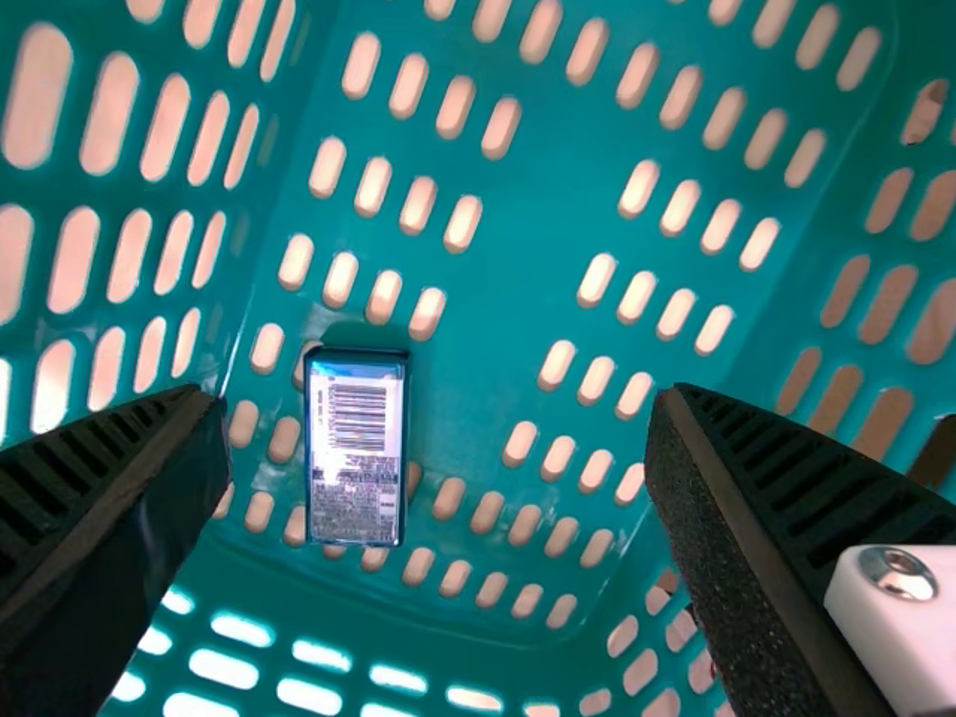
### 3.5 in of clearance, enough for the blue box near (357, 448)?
Yes

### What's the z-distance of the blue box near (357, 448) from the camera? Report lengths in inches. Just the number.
8.6

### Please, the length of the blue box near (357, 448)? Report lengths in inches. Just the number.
3.0

